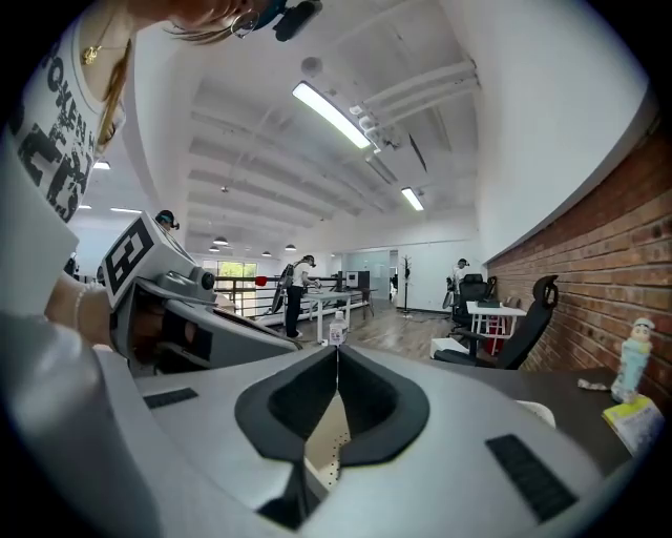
<question>Identify whichever of pixel (414, 349) and pixel (245, 206) lies farther from the camera.</question>
<answer>Pixel (245, 206)</answer>
<question>What's the depth to pixel (330, 198)? Use centimeters. Round it.</question>
<answer>Approx. 478 centimetres</answer>
<question>Say the depth of pixel (441, 312). Use centimeters. Round it.</question>
<answer>Approx. 399 centimetres</answer>
<question>Is pixel (418, 221) further away from the camera than pixel (332, 174)? (yes/no)</question>
<answer>Yes</answer>
<question>Looking at this photo, what's the depth of pixel (403, 232)? Use centimeters. Round it.</question>
<answer>Approx. 490 centimetres</answer>
<question>what's the real distance pixel (245, 206) to pixel (414, 349)
Use centimeters. Round it.</question>
<answer>Approx. 609 centimetres</answer>
<question>Kindly provide the distance between pixel (441, 312) and pixel (332, 174). Use centimeters. Round it.</question>
<answer>Approx. 470 centimetres</answer>
